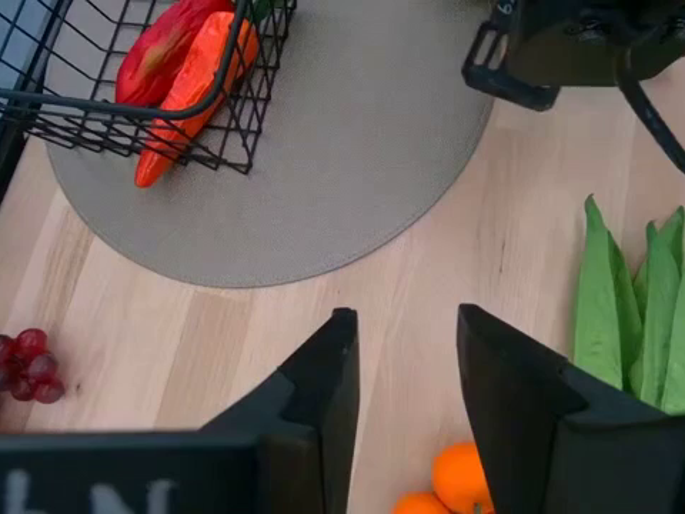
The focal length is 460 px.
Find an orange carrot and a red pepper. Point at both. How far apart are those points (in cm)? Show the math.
Orange carrot: pixel (193, 84), depth ~ 33.2 cm
Red pepper: pixel (151, 64), depth ~ 34.7 cm
Gap across the image ~ 4.3 cm
Depth gap = 34.7 - 33.2 = 1.5 cm
Total distance = sqrt(gap across the image**2 + depth gap**2) = sqrt(4.3**2 + 1.5**2) = 4.6 cm
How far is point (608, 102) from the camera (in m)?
0.33
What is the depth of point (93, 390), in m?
0.32
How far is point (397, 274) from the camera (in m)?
0.31
